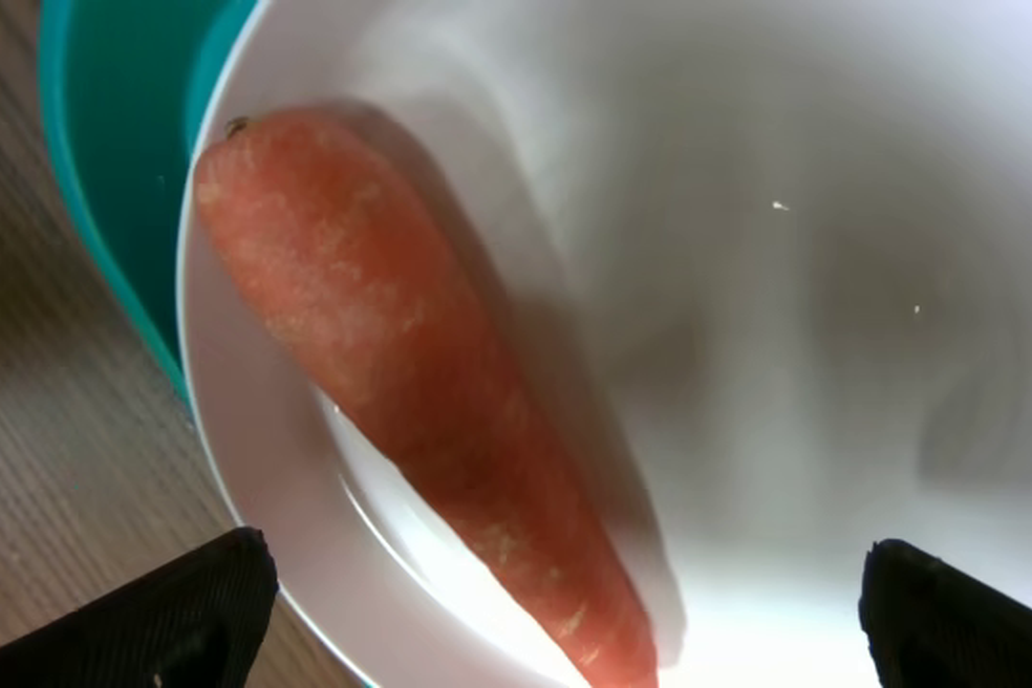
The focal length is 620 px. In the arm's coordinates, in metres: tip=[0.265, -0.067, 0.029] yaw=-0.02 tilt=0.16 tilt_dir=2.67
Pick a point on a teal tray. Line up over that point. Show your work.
Teal tray: pixel (132, 54)
Spot straight below the gripper: (581, 486)
Error right in the image ≈ -0.084 m
Error up in the image ≈ 0.072 m
Image right, in the arm's axes = (cos(yaw), sin(yaw)) = (cos(-0.02), sin(-0.02)) = (1.000, -0.020)
Image up, in the arm's axes = (-sin(yaw), cos(yaw)) = (0.020, 1.000)
Move = error right × image right + error up × image up = -0.084 × (1.000, -0.020) + 0.072 × (0.020, 1.000) = (-0.083, 0.074) m
Target = tip + move = (0.265, -0.067) + (-0.083, 0.074) = (0.182, 0.007) m
Length of the move = √((-0.083)² + 0.074²) = 0.111 m
Lined up before moving (within 0.02 m)? 0.111 ≥ 0.02, so no
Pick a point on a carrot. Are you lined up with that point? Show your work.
Carrot: pixel (327, 239)
Spot straight below the gripper: (581, 486)
Error right in the image ≈ -0.034 m
Error up in the image ≈ 0.047 m
Image right, in the arm's axes = (cos(yaw), sin(yaw)) = (cos(-0.02), sin(-0.02)) = (1.000, -0.020)
Image up, in the arm's axes = (-sin(yaw), cos(yaw)) = (0.020, 1.000)
Move = error right × image right + error up × image up = -0.034 × (1.000, -0.020) + 0.047 × (0.020, 1.000) = (-0.033, 0.048) m
Target = tip + move = (0.265, -0.067) + (-0.033, 0.048) = (0.232, -0.019) m
Length of the move = √((-0.033)² + 0.048²) = 0.058 m
Lined up (within 0.02 m)? 0.058 ≥ 0.02, so no
